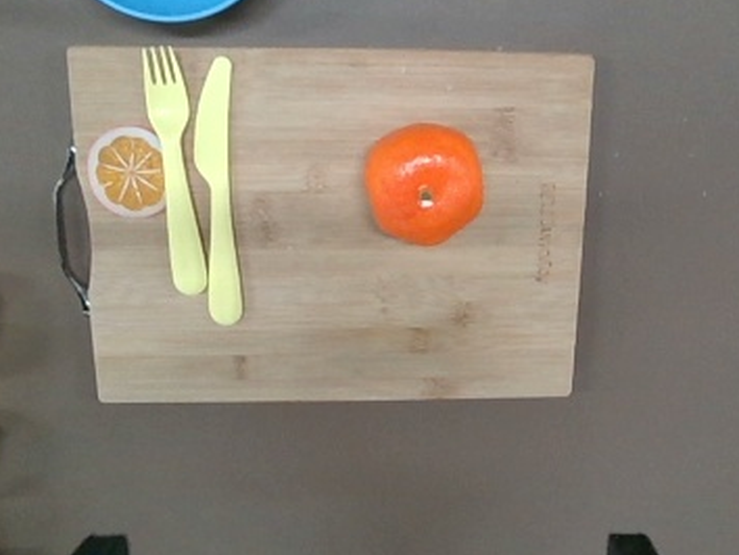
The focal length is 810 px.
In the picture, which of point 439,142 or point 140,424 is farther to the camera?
point 140,424

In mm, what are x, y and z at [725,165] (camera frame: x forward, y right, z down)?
(538, 245, -77)

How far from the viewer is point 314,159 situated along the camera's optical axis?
0.519 metres

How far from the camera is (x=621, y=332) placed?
572 mm

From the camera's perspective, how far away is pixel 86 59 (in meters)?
0.500

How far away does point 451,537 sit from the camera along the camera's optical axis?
61.8 centimetres

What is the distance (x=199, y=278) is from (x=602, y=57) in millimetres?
301

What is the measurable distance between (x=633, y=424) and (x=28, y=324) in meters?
0.435

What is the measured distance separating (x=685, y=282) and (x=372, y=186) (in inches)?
9.66

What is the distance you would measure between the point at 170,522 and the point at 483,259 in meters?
0.301

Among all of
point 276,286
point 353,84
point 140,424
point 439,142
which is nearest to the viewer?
point 439,142

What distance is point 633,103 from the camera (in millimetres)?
525

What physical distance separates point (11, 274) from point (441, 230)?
291 millimetres

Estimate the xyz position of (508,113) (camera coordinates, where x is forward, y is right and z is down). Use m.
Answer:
(0.512, 0.089, -0.105)

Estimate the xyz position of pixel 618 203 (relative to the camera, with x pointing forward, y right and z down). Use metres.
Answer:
(0.545, 0.172, -0.051)

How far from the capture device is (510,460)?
600 millimetres

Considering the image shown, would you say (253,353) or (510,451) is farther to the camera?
(510,451)

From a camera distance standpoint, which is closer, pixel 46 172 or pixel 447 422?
pixel 46 172

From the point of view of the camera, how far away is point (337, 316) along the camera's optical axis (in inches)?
21.69

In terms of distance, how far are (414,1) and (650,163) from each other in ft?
0.632

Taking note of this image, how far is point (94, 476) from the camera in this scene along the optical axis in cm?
59.7

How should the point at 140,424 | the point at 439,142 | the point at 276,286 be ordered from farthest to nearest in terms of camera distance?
1. the point at 140,424
2. the point at 276,286
3. the point at 439,142

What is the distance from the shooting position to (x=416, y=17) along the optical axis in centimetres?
50.8
